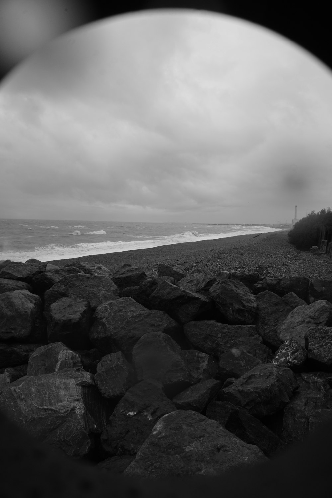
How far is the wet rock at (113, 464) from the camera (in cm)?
245.5
